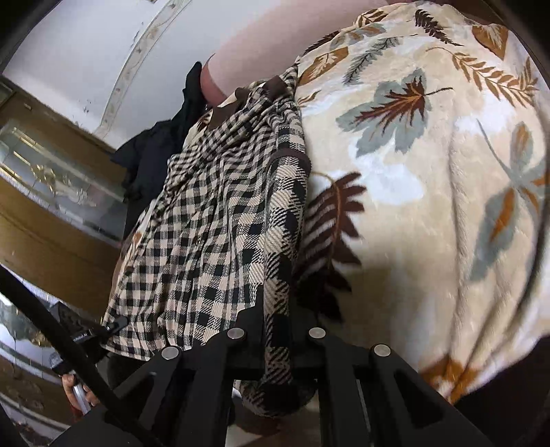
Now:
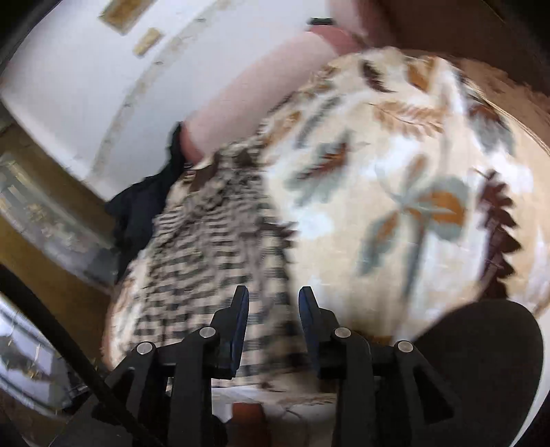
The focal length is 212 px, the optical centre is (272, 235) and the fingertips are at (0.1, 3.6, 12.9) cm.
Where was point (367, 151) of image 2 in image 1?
[456, 99]
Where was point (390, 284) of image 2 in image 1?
[507, 302]
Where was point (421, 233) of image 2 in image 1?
[541, 233]
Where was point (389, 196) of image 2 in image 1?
[501, 165]
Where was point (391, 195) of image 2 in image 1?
[502, 165]
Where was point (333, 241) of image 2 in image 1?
[429, 215]
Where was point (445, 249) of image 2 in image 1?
out of view
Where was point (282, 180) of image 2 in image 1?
[332, 118]
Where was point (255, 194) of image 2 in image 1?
[295, 129]
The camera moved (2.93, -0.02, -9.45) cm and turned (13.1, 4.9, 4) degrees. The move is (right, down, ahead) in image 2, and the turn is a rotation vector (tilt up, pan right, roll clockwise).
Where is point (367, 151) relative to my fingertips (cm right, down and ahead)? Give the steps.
Same point in image 1: (456, 99)
Lens distortion: too large to triangulate
Depth by eye: about 24.8 cm
Right of the camera: about 12.8 cm
Down from the camera: about -11.3 cm
Offset = (right, down, depth) - fingertips = (12.8, -11.3, 24.8) - (0.1, 3.6, 12.9) = (12.7, -14.9, 11.9) cm
Between the fingers? no
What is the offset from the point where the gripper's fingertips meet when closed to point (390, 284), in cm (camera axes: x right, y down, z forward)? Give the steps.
Same point in image 1: (507, 302)
Lens distortion: too large to triangulate
Depth by eye: about 14.9 cm
Right of the camera: about 9.6 cm
Down from the camera: about 4.0 cm
Offset = (right, down, depth) - fingertips = (9.6, 4.0, 14.9) - (0.1, 3.6, 12.9) = (9.5, 0.4, 2.0) cm
Between the fingers? no
